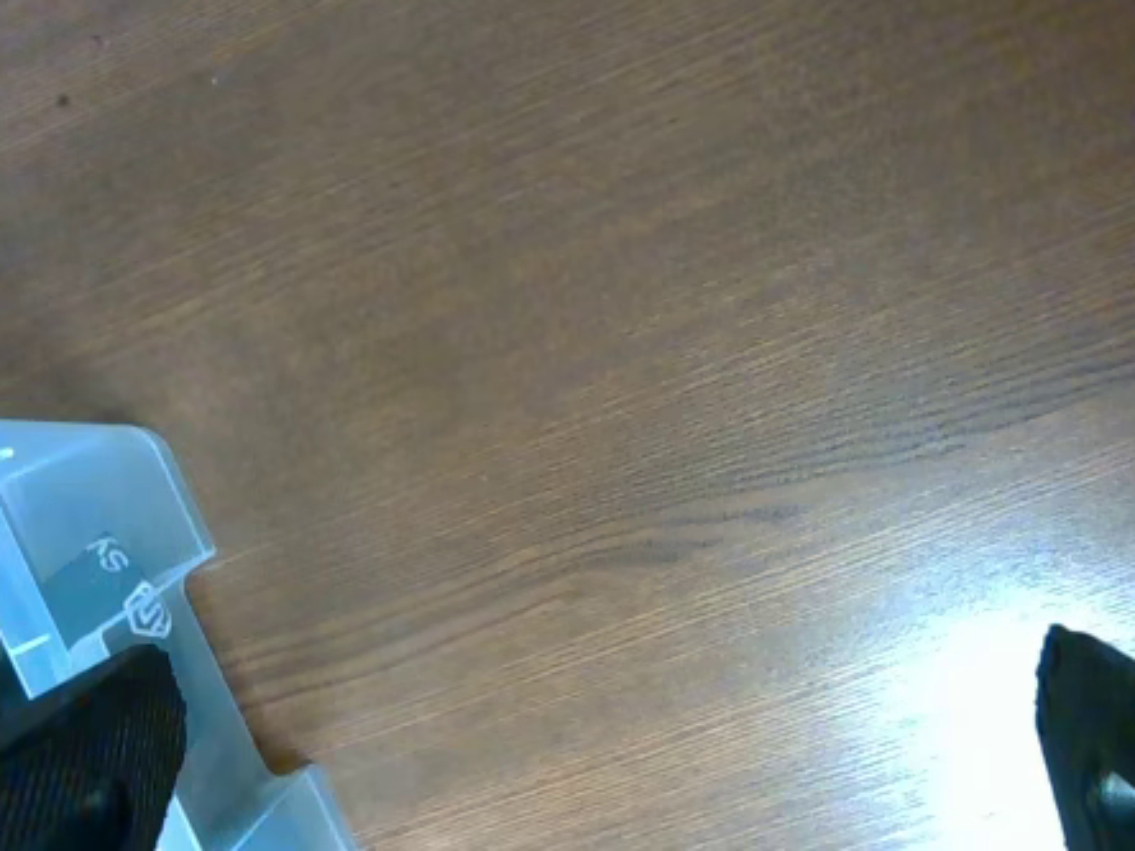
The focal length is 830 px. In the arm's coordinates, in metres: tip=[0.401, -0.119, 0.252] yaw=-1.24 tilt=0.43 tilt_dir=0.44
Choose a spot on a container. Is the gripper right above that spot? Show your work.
Container: pixel (54, 502)
Where the gripper would land: (605, 467)
Error right in the picture ≈ -0.177 m
Error up in the picture ≈ -0.006 m
Picture right, in the arm's axes = (cos(yaw), sin(yaw)) = (cos(-1.24), sin(-1.24)) = (0.325, -0.946)
Picture up, in the arm's axes = (-sin(yaw), cos(yaw)) = (0.946, 0.325)
Move = error right × picture right + error up × picture up = -0.177 × (0.325, -0.946) + (-0.006) × (0.946, 0.325) = (-0.063, 0.165) m
New position = tip + move = (0.401, -0.119) + (-0.063, 0.165) = (0.338, 0.046) m
Distance to move = √((-0.063)² + 0.165²) = 0.177 m
Lined up (within 0.02 m)? 0.177 ≥ 0.02, so no
